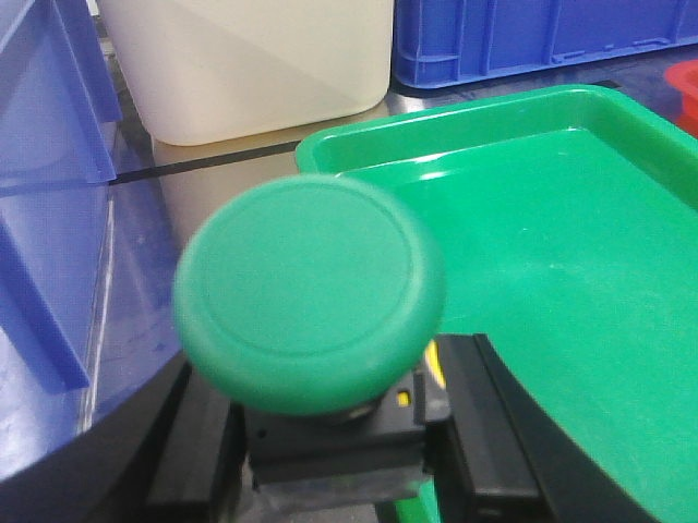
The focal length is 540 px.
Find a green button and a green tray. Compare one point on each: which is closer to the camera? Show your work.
Green button: pixel (311, 286), depth ≈ 7.1 cm
Green tray: pixel (556, 195), depth ≈ 36.7 cm
Depths: 7.1 < 36.7
Answer: green button
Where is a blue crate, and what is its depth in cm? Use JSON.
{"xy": [452, 43], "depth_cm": 48.2}
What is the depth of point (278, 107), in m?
0.448
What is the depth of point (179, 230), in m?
0.375
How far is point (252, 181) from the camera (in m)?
0.414
